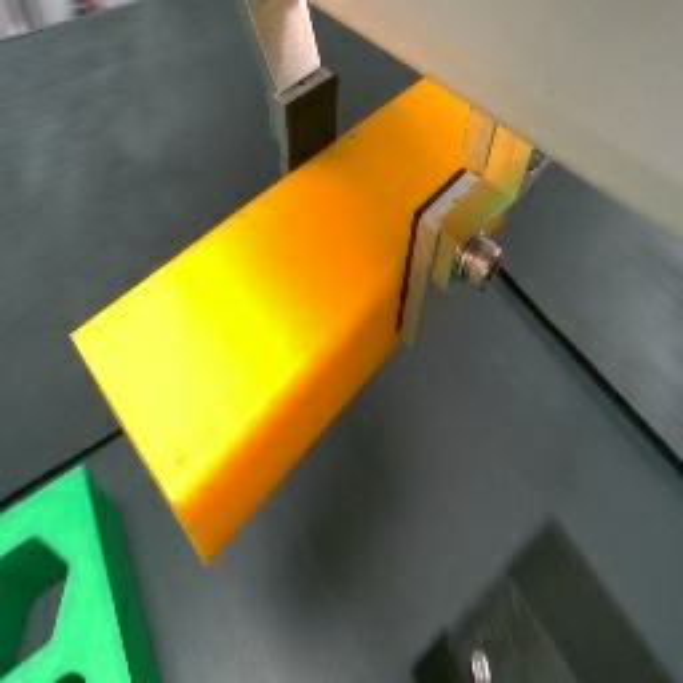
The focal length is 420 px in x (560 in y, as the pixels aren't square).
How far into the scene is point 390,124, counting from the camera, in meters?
It's about 0.147 m away.

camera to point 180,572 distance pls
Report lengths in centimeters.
Estimated at 27.2 cm.

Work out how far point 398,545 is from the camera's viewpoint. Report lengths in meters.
0.280 m from the camera.

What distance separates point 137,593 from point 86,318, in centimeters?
14.7 cm or so.

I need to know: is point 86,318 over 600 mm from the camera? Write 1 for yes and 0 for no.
0

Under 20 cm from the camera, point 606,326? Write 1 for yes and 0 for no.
0

